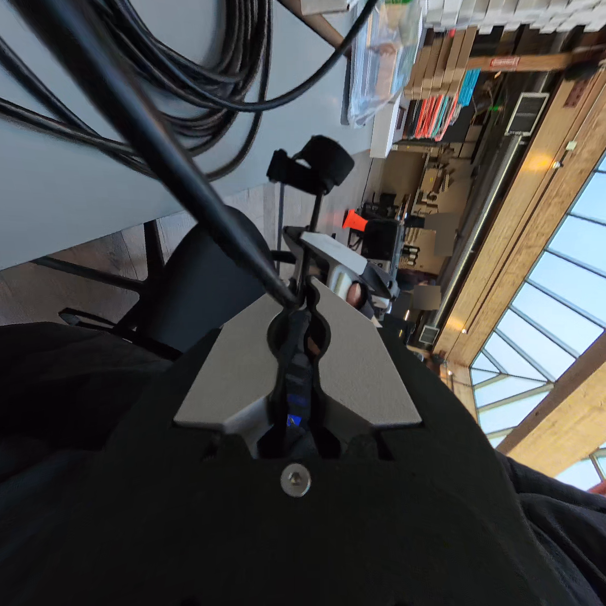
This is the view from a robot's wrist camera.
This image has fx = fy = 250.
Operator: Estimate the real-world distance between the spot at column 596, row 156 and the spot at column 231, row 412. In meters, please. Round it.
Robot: approximately 8.00 m
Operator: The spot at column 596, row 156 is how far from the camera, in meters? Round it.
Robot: approximately 4.91 m
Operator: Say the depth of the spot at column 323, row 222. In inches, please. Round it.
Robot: approximately 121 in
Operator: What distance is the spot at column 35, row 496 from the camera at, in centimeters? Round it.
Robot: approximately 11 cm
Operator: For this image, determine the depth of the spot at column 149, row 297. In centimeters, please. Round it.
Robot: approximately 56 cm
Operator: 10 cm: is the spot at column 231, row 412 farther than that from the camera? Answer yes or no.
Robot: no
